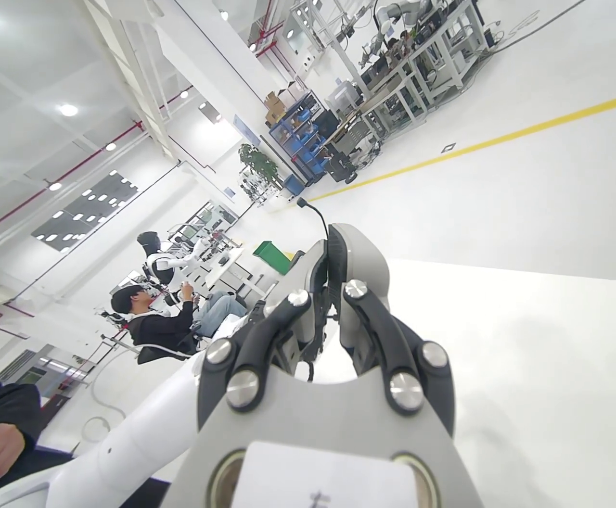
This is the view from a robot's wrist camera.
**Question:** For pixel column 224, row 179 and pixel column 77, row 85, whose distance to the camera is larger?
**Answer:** Pixel column 224, row 179

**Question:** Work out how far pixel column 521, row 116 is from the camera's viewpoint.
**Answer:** About 1.78 metres

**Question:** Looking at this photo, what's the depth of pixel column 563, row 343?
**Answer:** About 0.28 metres

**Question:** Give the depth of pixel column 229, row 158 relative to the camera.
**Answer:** About 6.75 metres

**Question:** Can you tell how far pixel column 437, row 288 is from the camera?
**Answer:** About 0.46 metres

